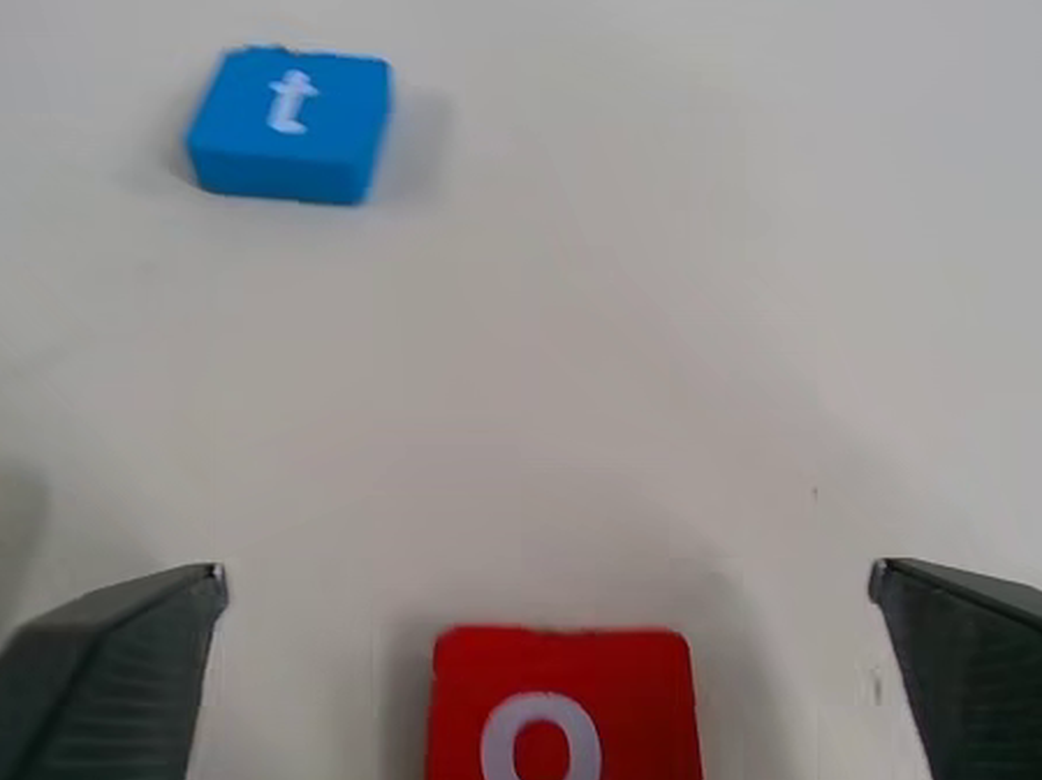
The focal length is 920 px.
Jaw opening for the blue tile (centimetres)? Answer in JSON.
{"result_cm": 3.4}
